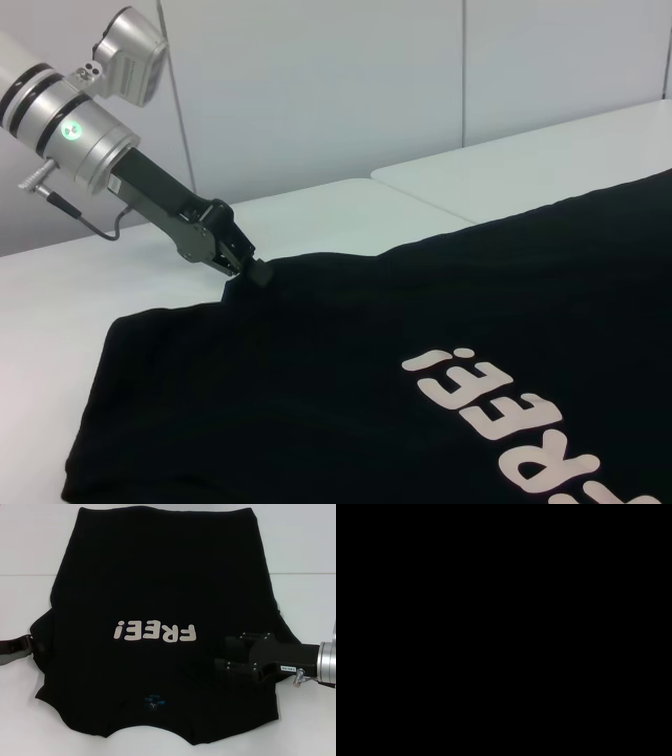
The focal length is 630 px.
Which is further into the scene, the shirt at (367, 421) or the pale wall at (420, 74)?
the pale wall
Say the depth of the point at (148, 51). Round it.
~51 cm
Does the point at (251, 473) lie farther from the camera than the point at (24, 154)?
no
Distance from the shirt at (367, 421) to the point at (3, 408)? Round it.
~25 cm
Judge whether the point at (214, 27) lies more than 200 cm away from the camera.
no
